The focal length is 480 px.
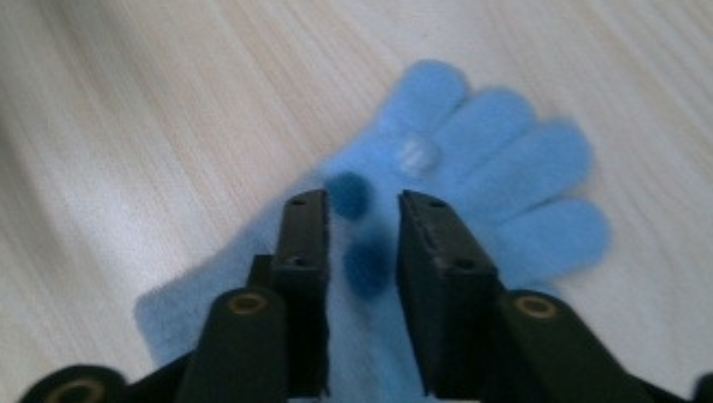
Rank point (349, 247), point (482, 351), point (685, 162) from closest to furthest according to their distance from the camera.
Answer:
point (482, 351)
point (349, 247)
point (685, 162)

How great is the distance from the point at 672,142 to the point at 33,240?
0.21 metres

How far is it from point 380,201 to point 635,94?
0.09 meters

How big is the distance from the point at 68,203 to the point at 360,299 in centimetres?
10.6

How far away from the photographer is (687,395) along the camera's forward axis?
0.468 feet

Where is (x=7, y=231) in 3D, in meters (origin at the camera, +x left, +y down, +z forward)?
(0.120, 0.011, 0.152)

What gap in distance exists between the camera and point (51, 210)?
153mm

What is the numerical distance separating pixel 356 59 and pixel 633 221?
3.94 inches

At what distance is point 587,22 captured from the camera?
0.16 m

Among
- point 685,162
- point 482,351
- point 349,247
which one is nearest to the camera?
point 482,351

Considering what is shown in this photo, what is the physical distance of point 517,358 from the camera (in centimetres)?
6.3

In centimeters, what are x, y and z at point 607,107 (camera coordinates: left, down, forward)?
(-7.9, -3.0, 15.6)

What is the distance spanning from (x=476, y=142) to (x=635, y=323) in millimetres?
70

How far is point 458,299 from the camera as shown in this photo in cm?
7.4

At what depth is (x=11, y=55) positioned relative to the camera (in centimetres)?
16.3

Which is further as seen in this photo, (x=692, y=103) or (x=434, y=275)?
(x=692, y=103)

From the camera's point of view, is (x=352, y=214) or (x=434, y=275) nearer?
(x=434, y=275)

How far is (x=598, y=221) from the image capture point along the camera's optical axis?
0.479ft

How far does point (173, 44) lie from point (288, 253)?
0.12 metres

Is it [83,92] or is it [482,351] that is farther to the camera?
[83,92]

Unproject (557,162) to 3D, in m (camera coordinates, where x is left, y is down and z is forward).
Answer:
(-0.060, -0.012, 0.148)

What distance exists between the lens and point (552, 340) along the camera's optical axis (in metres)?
0.06

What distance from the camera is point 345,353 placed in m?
0.12
